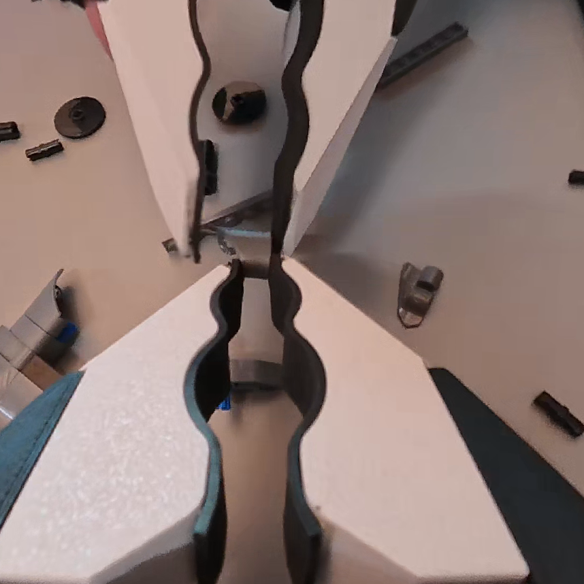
Query: The grey curved lego assembly at column 19, row 357 — depth? No need to be exact. Tell me briefly.
Result: Maybe 19 cm.
Query: The spot at pixel column 47, row 562 — depth? No need to be exact. Tell me briefly.
Result: Maybe 6 cm.
Query: The spot at pixel column 486, row 538 — depth? No need to be exact. Tell me briefly.
Result: Maybe 7 cm.
Query: The spot at pixel column 90, row 502 — depth? No need to be exact. Tell me briefly.
Result: Maybe 7 cm.
Query: The spot at pixel column 25, row 97 — depth? No need to be exact. Tell me briefly.
Result: Maybe 27 cm.
Query: The spot at pixel column 84, row 410 — depth? No need to be exact. Tell me briefly.
Result: Maybe 8 cm.
Query: depth from camera for the spot at pixel column 107, row 236
No need to be exact. Answer in a sentence.
Result: The depth is 23 cm.
Query: Determine the distance from the spot at pixel column 47, row 562 to the grey curved lego assembly at column 19, row 357. No need to be exact. Tell me briefly.
Result: Estimated: 14 cm.
